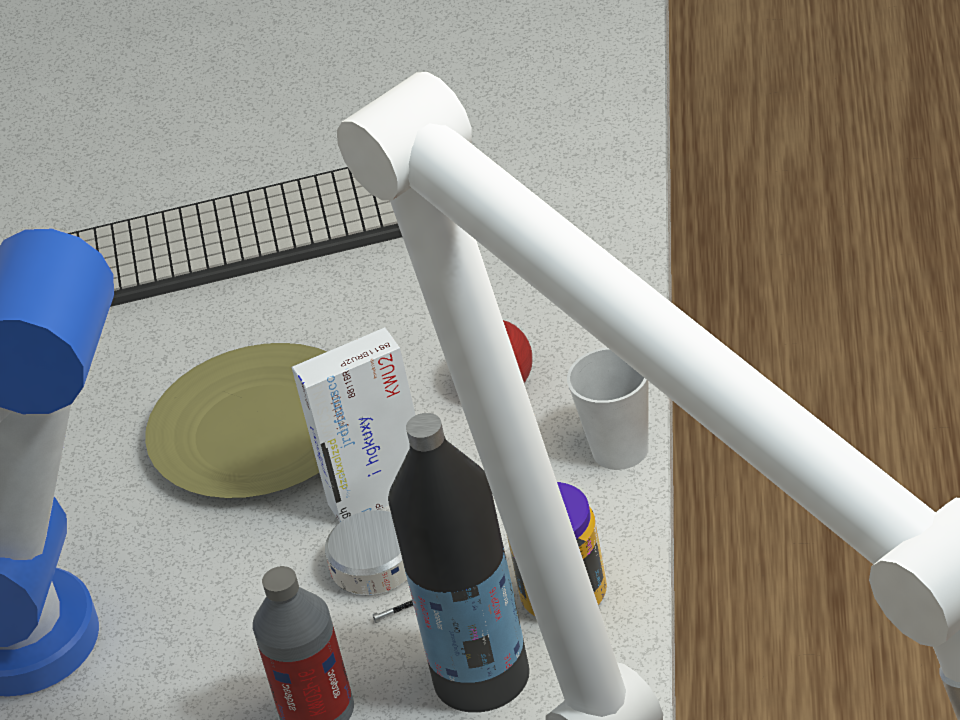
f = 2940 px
> The cup @ x=611, y=408 less wide than 0.16m?
yes
> Determine the length of the cup @ x=611, y=408. Measure in meters. Just the number.
0.12
> From the camera, how far is the bottle @ x=457, y=572 in meters? Just the number.
2.50
> Estimate the distance that separates the bolt @ x=391, y=611 and the cup @ x=611, y=408. Measure in meters. Just the number.
0.28
> Depth of the bolt @ x=391, y=611 from the viewer in meters? Just the number.
2.72
